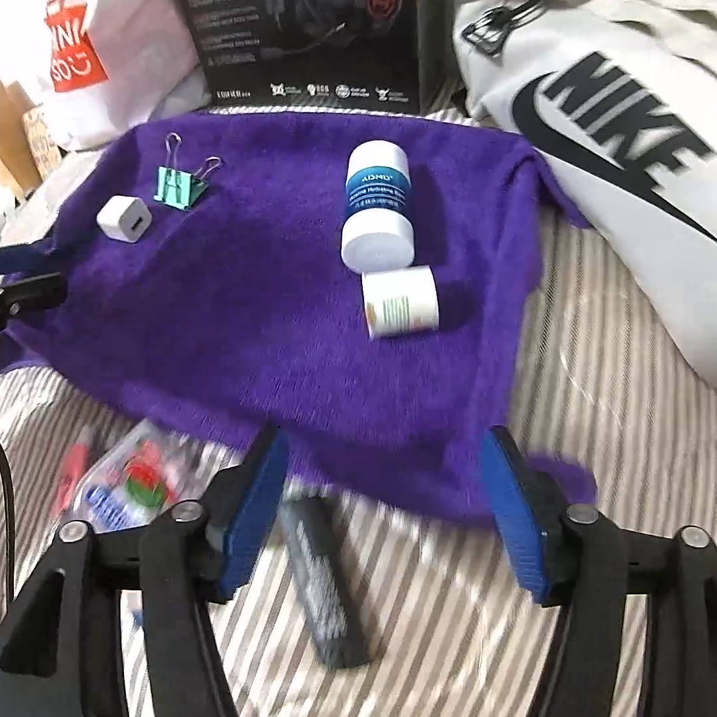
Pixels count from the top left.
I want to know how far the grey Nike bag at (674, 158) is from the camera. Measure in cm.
13.0
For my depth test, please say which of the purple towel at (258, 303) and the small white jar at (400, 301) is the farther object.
purple towel
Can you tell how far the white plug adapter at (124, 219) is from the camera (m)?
0.231
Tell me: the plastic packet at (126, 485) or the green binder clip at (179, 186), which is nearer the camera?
plastic packet
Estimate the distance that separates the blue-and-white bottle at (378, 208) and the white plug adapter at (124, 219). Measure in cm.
18.2
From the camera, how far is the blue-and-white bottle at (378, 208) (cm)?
18.8
